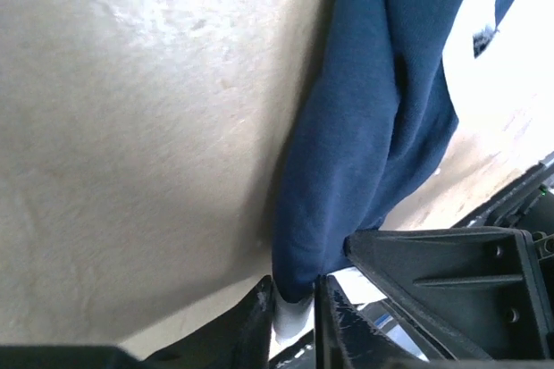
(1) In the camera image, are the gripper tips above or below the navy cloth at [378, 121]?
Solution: Below
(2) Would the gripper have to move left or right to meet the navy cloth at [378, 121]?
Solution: Right
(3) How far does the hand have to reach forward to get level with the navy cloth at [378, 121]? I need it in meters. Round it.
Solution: 0.02 m
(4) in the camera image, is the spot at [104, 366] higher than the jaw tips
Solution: No
